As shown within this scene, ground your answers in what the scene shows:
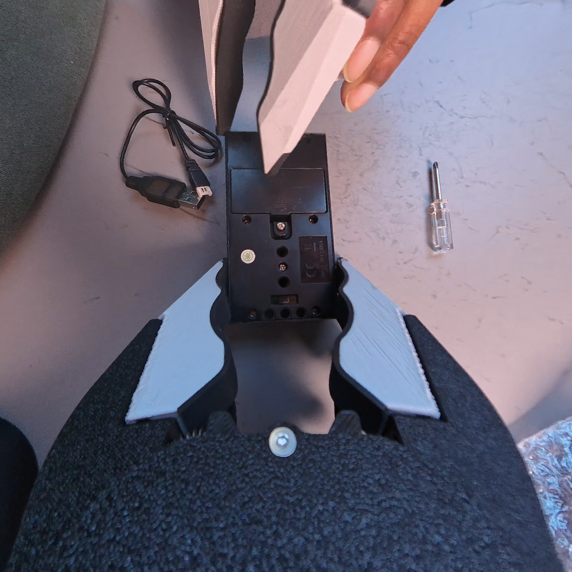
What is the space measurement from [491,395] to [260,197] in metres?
0.174

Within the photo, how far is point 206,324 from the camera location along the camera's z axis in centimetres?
8.8

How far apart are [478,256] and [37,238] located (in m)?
0.281

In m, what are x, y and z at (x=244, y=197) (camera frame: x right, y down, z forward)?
(-0.022, -0.047, 0.130)

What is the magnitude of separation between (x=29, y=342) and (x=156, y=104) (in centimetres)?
17.4

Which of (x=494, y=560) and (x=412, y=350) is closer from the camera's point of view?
(x=494, y=560)

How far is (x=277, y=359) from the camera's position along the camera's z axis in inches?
5.72

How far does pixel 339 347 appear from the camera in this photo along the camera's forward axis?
0.260 ft

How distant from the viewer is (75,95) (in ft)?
0.536

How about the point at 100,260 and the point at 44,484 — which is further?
the point at 100,260

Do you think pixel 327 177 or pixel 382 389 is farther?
pixel 327 177

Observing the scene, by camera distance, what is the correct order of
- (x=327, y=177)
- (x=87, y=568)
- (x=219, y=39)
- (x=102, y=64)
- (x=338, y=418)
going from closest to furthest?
(x=87, y=568)
(x=338, y=418)
(x=219, y=39)
(x=327, y=177)
(x=102, y=64)

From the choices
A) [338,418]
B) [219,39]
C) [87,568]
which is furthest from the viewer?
[219,39]

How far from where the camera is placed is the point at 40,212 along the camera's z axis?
15.8 centimetres

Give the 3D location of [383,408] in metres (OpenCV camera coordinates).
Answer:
(0.025, 0.031, 0.062)

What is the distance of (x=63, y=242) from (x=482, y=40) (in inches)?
12.64

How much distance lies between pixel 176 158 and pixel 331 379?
0.168 m

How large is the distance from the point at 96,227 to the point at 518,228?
0.888 feet

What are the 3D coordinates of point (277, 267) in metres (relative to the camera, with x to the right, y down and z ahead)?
(-0.005, -0.009, 0.126)

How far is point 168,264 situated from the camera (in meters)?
0.153

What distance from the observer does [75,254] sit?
0.154 metres

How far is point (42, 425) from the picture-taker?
0.139 metres

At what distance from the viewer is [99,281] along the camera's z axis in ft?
0.498
